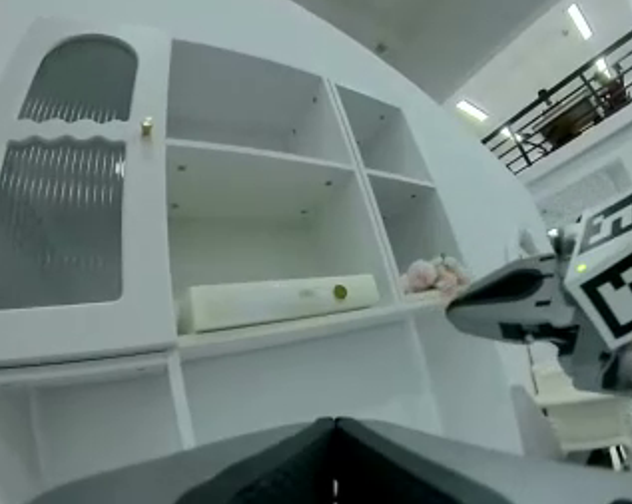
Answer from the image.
distance from camera to the point at [357, 46] - 1519 millimetres
distance camera to the point at [70, 459] - 370 millimetres
the point at [280, 216] camera depth - 755 millimetres
deeper object, the point at [170, 224] vs the point at [196, 407] - the point at [170, 224]
distance camera to the point at [184, 98] - 681 millimetres
the point at [184, 98] ↔ the point at [170, 224] distance - 327 millimetres
